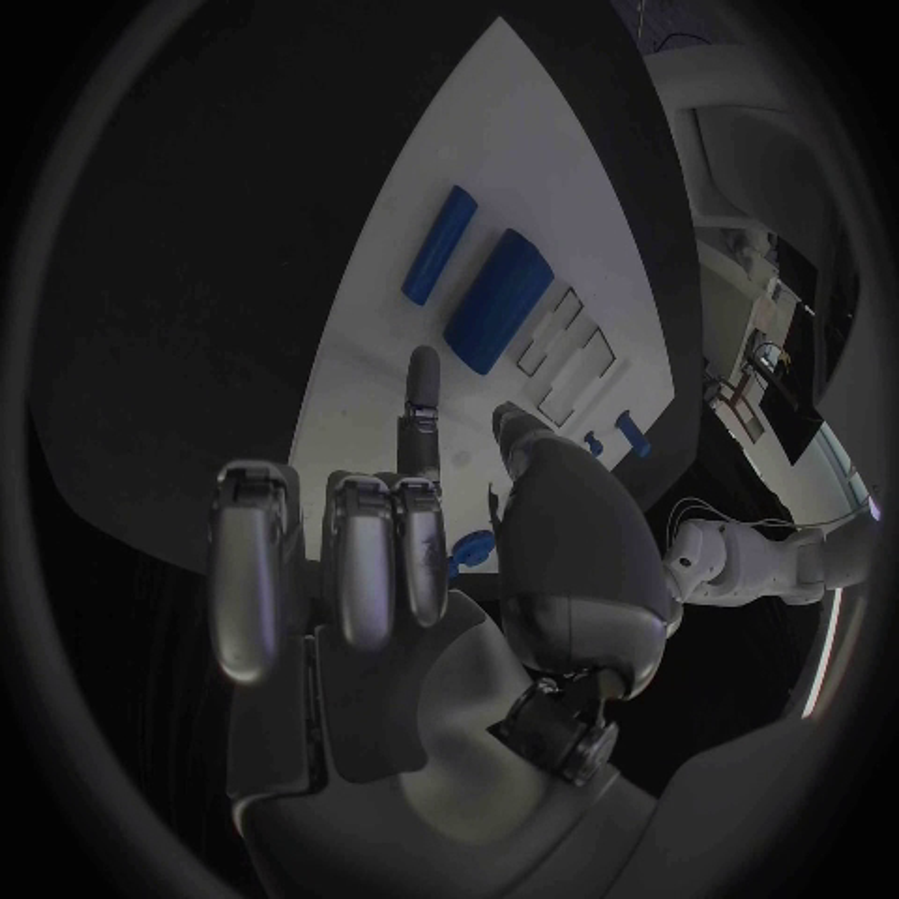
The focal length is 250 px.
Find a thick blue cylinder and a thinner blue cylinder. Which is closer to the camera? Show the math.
Thick blue cylinder: pixel (515, 276), depth ~ 11.3 cm
Thinner blue cylinder: pixel (626, 422), depth ~ 23.2 cm
Depths: 11.3 < 23.2
Answer: thick blue cylinder
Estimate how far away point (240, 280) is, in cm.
10.0
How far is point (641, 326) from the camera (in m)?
0.180
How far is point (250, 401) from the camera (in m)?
0.143
